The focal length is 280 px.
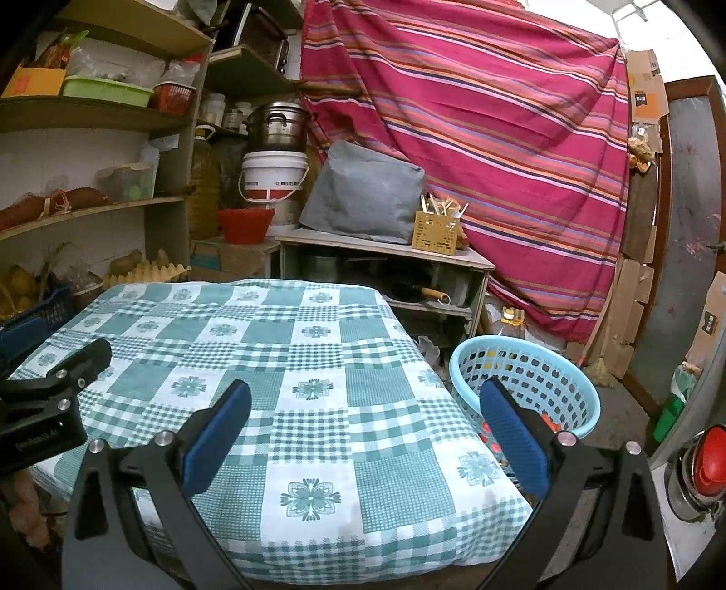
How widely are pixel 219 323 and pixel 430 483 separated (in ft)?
1.355

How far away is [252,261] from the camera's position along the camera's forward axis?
0.861 meters

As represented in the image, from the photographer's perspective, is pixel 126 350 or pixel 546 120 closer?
pixel 126 350

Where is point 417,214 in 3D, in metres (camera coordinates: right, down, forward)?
(0.181, -0.283, 0.914)

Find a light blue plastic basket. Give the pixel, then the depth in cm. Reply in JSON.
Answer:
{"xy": [536, 377], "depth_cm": 42.7}

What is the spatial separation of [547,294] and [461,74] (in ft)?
3.843

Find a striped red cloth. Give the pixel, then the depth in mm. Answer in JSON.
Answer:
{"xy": [477, 113], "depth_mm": 999}

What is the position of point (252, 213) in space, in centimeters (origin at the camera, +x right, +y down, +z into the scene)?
(-39.5, -30.0, 90.8)

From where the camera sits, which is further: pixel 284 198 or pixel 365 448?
pixel 284 198

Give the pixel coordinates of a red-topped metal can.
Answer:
(703, 468)

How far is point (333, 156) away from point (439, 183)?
1.569ft

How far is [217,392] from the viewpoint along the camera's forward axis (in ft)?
0.942

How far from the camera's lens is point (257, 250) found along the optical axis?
2.843 ft

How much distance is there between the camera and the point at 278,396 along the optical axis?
300 mm

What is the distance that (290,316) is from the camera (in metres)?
0.510

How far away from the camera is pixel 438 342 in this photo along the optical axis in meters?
1.188

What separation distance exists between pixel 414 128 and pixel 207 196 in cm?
94.1

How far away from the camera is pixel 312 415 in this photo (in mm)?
278

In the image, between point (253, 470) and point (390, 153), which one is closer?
point (253, 470)

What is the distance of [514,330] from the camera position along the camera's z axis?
1.125m
